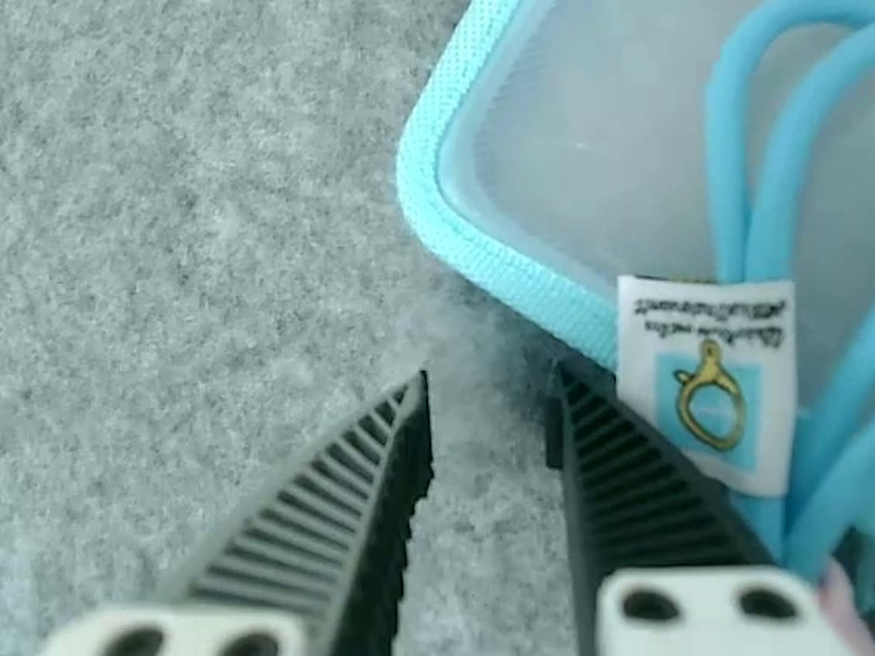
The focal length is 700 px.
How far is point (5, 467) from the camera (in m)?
0.203
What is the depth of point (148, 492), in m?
0.182
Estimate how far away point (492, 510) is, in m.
0.147
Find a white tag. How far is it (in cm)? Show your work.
Position in the image: (705, 349)
Opposite edges: (618, 384), (796, 388)
Apparent size = √((796 - 618)² + (388 - 384)²) = 178 px
Real size ≈ 2.5 cm
Depth = focal length · real size / apparent size = 700 · 2.5 / 178 = 9.8 cm
